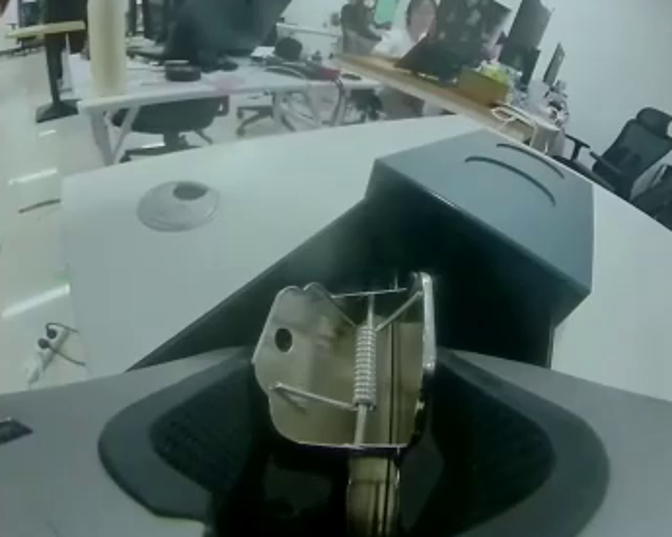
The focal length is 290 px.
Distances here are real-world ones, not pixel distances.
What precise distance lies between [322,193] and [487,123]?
1.069 meters

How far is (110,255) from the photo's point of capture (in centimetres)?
19.4

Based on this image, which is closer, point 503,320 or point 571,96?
point 503,320

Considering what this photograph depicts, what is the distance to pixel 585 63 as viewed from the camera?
2.000m

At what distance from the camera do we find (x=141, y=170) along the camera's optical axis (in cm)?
26.8

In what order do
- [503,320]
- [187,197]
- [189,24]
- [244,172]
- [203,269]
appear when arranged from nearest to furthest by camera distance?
[503,320] → [203,269] → [187,197] → [244,172] → [189,24]

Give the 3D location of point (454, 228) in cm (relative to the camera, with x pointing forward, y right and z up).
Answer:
(17.8, 7.5, 2.4)

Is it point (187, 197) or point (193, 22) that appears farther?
point (193, 22)

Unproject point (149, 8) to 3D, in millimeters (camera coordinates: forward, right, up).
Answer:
(1178, -1171, 1493)

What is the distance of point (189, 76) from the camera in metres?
0.544

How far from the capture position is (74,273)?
6.91 inches

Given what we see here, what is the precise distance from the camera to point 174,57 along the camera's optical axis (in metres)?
0.631

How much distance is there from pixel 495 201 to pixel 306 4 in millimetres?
5410

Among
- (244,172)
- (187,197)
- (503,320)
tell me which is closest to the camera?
(503,320)

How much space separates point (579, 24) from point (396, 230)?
3.777 metres

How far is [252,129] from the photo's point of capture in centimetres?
240.2

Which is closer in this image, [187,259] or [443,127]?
[187,259]

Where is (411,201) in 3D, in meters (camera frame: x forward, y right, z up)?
(0.191, 0.051, 0.044)

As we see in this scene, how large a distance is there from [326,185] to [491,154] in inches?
7.16

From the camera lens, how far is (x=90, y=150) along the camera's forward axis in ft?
5.929

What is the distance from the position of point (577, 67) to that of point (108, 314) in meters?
3.872

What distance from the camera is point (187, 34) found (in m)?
0.589

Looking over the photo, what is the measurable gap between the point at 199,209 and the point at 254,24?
0.885 meters
